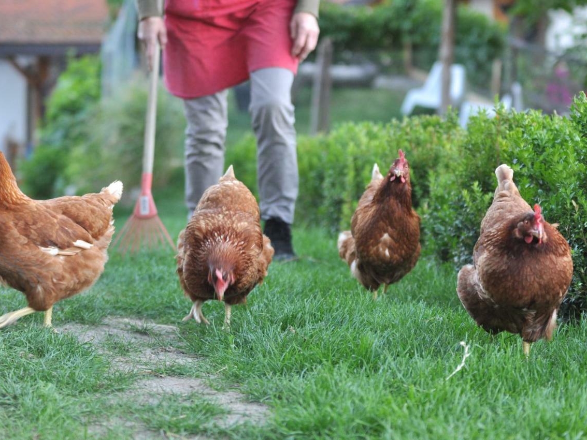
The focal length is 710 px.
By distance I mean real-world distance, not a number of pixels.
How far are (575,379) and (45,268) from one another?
8.91 feet

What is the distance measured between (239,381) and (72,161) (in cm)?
1132

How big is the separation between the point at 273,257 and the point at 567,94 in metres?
7.61

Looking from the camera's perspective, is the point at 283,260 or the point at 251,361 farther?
the point at 283,260

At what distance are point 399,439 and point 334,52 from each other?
2153 cm

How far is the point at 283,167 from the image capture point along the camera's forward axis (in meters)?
5.36

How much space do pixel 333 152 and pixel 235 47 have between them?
2440mm

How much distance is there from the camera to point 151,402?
9.63ft

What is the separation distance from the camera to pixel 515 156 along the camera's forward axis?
4410mm

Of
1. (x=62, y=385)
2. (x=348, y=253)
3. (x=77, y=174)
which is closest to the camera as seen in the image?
(x=62, y=385)

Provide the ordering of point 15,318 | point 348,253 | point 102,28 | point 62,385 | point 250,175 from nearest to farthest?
point 62,385 < point 15,318 < point 348,253 < point 250,175 < point 102,28

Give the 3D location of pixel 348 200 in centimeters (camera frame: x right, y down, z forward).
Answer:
(53, -19, 687)

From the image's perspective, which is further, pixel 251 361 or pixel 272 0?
pixel 272 0

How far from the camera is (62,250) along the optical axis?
3.97 metres

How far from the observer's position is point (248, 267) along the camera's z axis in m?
4.01

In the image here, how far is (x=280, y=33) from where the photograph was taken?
17.1 feet

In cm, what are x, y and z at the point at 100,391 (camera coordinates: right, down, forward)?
(-83, 74, 304)

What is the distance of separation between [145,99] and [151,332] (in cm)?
960

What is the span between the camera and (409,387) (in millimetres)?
2820

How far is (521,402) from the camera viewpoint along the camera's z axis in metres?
2.73

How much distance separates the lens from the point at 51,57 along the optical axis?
821 inches

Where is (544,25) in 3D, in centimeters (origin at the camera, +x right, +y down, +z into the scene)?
(717, -556, 2026)

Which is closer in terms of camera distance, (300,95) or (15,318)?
(15,318)
